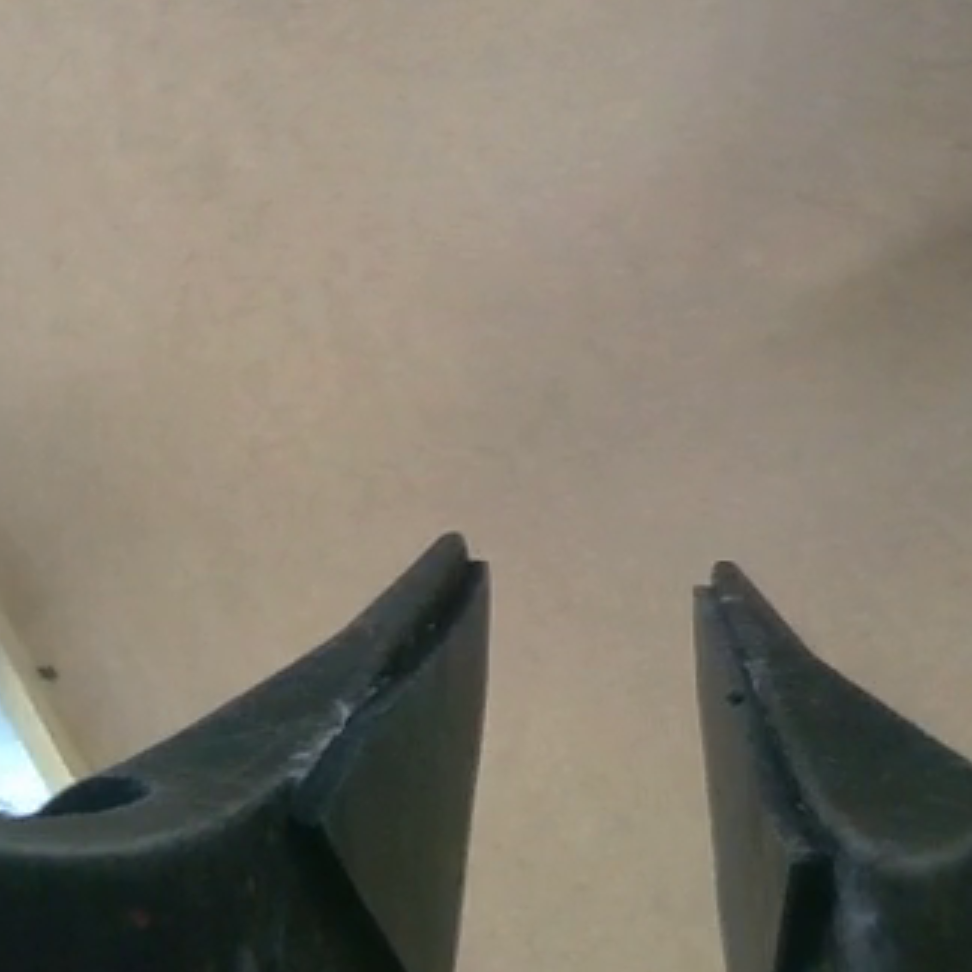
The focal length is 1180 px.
Compared with the fingertips, the backing board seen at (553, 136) sits off to the side by 0.3 inches to the left.
